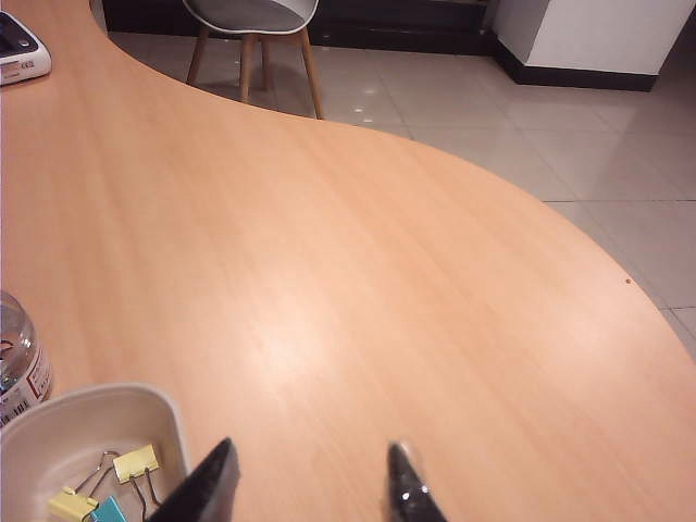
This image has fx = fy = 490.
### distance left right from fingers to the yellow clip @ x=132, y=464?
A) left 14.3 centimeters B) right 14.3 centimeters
A) left 14.3 centimeters

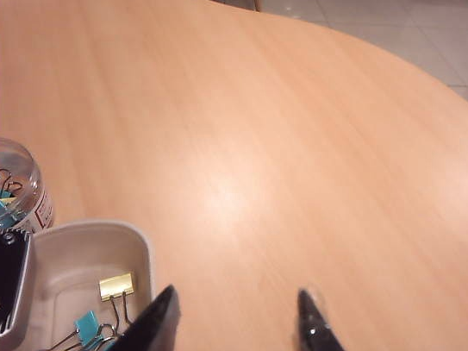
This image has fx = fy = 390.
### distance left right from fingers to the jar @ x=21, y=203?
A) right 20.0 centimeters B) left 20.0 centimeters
B) left 20.0 centimeters

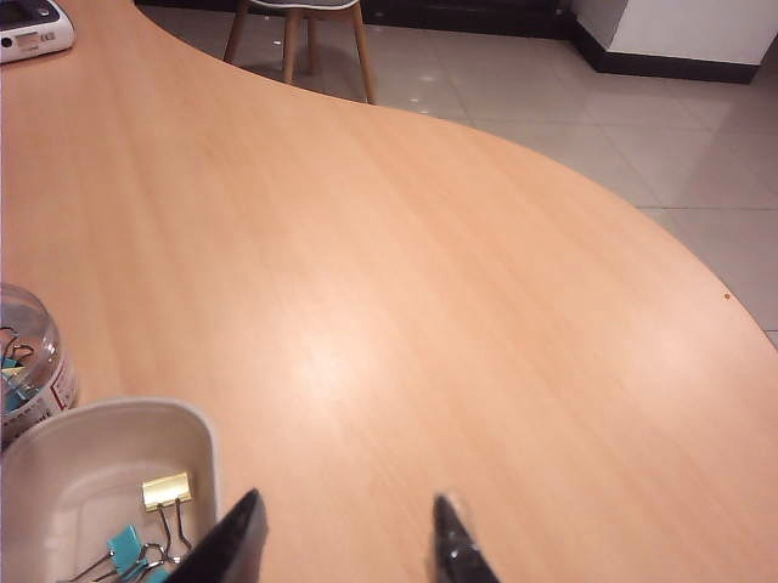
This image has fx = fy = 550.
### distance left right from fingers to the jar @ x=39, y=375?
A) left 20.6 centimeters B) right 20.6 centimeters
A) left 20.6 centimeters

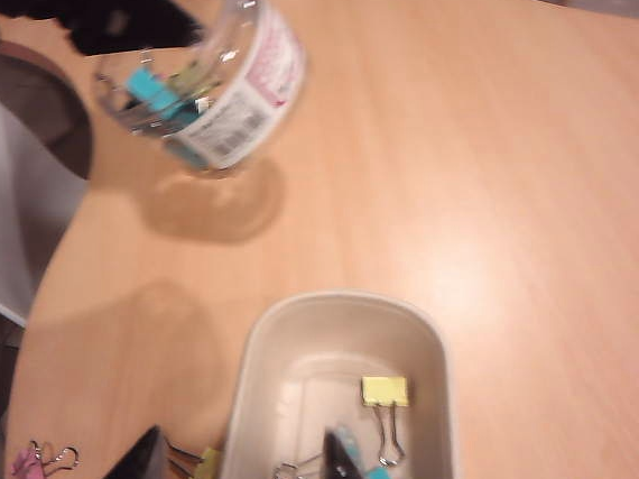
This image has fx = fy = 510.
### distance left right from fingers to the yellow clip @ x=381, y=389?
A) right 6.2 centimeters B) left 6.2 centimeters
A) right 6.2 centimeters

